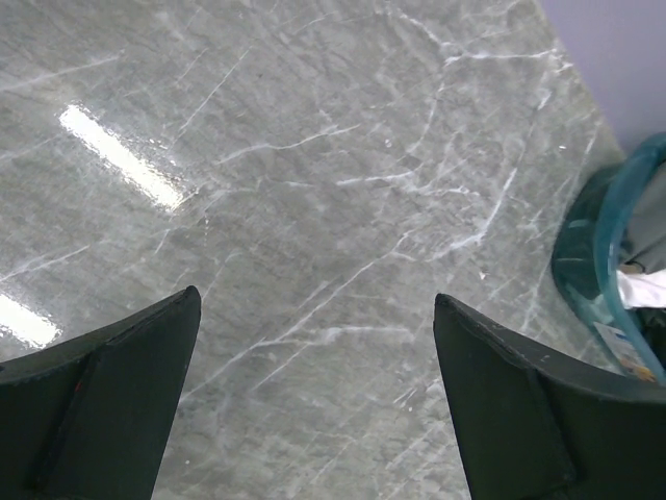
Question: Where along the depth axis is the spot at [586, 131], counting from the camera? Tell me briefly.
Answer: The range from the camera to the spot at [586, 131] is 50.9 cm.

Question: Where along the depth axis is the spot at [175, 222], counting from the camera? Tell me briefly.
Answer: The range from the camera to the spot at [175, 222] is 29.5 cm.

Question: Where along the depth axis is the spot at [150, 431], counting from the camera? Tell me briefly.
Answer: The range from the camera to the spot at [150, 431] is 11.1 cm.

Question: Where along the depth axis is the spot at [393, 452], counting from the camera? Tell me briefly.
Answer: The range from the camera to the spot at [393, 452] is 39.2 cm.

